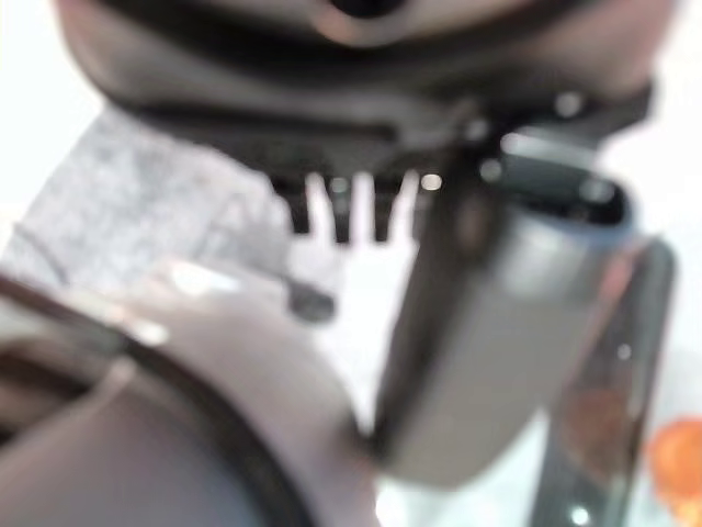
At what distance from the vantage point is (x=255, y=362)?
3.04 inches

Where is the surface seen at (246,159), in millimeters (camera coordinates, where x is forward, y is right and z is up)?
(68, -25, 24)

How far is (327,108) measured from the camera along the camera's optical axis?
5.0 centimetres

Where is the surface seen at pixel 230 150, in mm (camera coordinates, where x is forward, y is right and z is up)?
(64, -26, 24)

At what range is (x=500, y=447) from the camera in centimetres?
7.3

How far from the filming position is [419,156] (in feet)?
0.22

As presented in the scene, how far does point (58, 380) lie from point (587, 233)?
0.10m

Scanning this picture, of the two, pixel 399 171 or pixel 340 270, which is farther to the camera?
pixel 340 270

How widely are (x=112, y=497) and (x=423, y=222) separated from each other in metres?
0.07

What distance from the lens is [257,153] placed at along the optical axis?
0.07 meters

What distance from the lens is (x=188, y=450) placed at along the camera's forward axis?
0.249 feet

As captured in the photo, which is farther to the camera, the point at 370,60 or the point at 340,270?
the point at 340,270

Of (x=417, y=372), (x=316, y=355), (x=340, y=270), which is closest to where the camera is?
(x=417, y=372)

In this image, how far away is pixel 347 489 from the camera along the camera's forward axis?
7.2 centimetres

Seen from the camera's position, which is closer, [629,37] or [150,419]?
[629,37]

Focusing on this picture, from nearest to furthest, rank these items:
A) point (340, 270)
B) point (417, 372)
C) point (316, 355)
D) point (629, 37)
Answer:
1. point (629, 37)
2. point (417, 372)
3. point (316, 355)
4. point (340, 270)

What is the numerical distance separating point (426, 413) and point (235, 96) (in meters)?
0.07

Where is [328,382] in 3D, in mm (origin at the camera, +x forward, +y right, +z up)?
(94, -11, -30)

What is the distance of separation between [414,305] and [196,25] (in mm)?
54

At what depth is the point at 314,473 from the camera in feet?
0.22

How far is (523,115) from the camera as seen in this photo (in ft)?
0.17

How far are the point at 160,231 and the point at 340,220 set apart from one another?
51.6 cm

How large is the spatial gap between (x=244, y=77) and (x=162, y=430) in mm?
74
